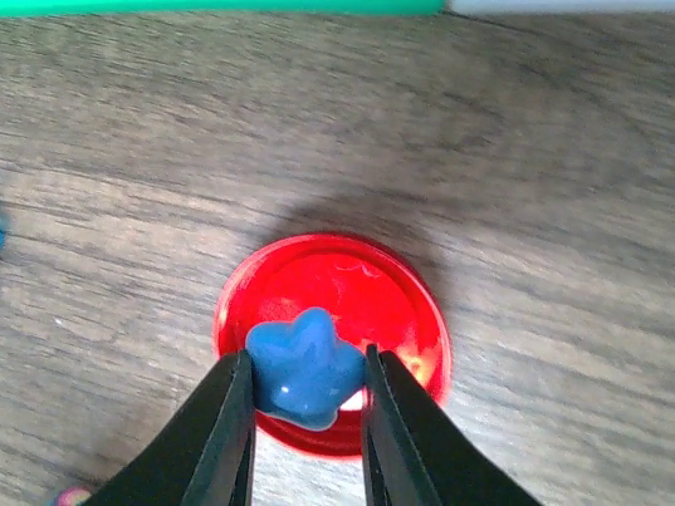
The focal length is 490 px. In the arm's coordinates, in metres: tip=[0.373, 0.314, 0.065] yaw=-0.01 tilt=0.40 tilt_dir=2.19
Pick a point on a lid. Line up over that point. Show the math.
Lid: pixel (378, 301)
Where the gripper would land: (307, 381)
Error right in the picture ≈ 0.009 m
Error up in the picture ≈ 0.002 m
Picture right, in the arm's axes = (cos(yaw), sin(yaw)) = (cos(-0.01), sin(-0.01)) = (1.000, -0.010)
Picture up, in the arm's axes = (-sin(yaw), cos(yaw)) = (0.010, 1.000)
Move = error right × picture right + error up × picture up = 0.009 × (1.000, -0.010) + 0.002 × (0.010, 1.000) = (0.009, 0.002) m
Goal = tip + move = (0.373, 0.314) + (0.009, 0.002) = (0.382, 0.316) m
Length of the move = √(0.009² + 0.002²) = 0.009 m
Already lined up (within 0.02 m)? 0.009 < 0.02, so yes
